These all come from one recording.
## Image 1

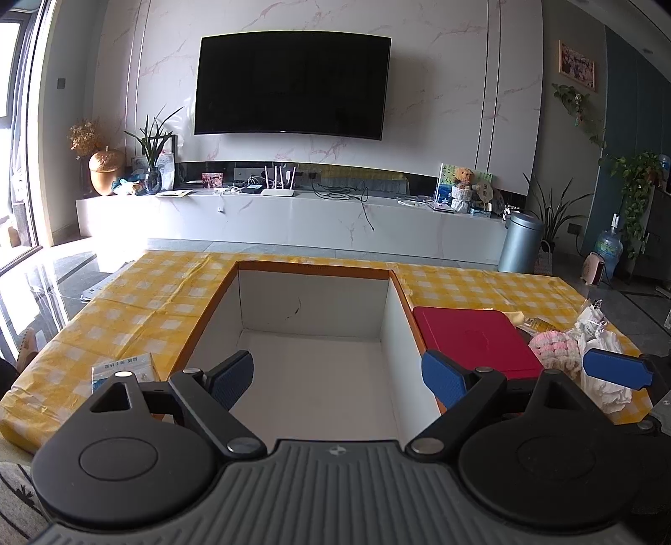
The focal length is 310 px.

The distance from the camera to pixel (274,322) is 0.43 meters.
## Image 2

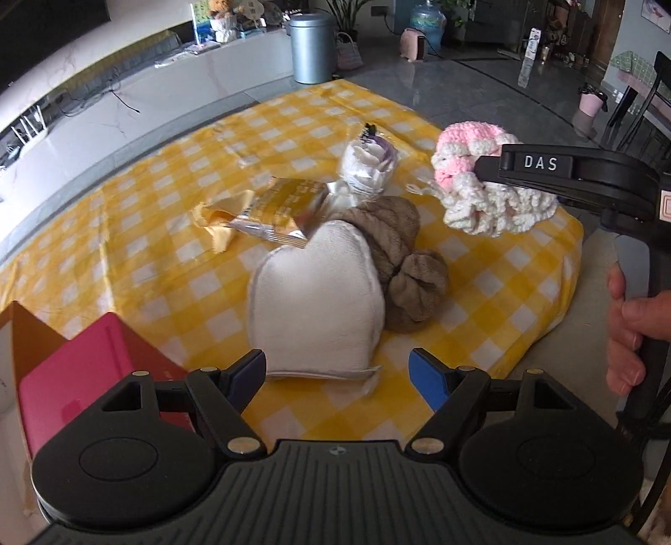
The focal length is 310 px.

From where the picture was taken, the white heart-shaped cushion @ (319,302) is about 0.26 meters away.
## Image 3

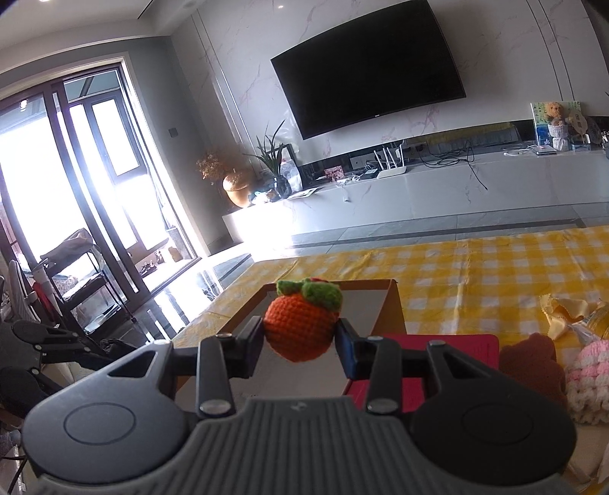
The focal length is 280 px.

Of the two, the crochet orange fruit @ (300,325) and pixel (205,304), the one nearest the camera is the crochet orange fruit @ (300,325).
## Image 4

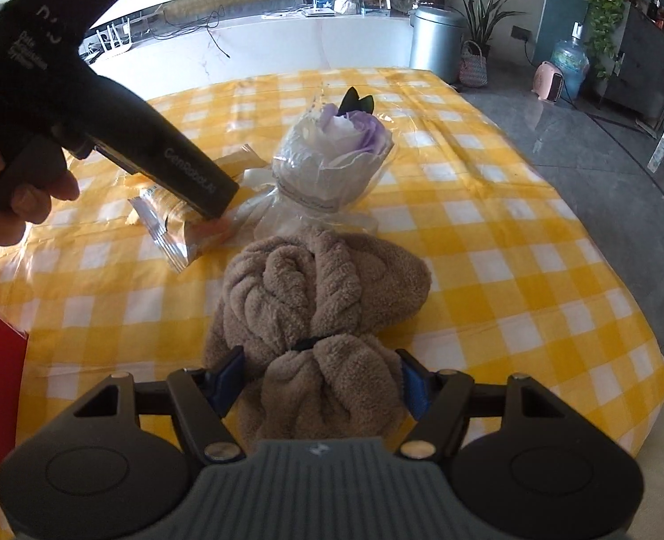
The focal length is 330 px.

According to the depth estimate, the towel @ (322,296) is 0.13 meters from the camera.
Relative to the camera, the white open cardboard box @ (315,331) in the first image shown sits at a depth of 0.44 meters.
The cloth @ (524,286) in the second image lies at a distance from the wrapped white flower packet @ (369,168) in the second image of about 0.20 meters.
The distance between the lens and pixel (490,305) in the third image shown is 0.34 meters.
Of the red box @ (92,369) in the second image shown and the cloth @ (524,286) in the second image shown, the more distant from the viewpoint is the cloth.
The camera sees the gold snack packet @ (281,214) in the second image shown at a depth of 0.28 meters.
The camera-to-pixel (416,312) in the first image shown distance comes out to 0.31 meters.
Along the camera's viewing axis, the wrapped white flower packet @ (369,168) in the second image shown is 0.26 meters out.
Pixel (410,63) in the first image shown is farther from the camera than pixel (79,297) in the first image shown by 0.43 meters.
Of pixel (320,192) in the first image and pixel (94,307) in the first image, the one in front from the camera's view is pixel (94,307) in the first image.
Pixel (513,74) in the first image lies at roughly 1.53 meters from the camera.
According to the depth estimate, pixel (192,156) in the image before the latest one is 2.42 meters from the camera.
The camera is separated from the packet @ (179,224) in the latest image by 0.19 meters.
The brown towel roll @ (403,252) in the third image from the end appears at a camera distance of 0.26 meters.
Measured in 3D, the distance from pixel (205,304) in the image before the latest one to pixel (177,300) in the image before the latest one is 0.39 meters.
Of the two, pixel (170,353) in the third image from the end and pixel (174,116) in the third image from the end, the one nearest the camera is pixel (170,353) in the third image from the end.
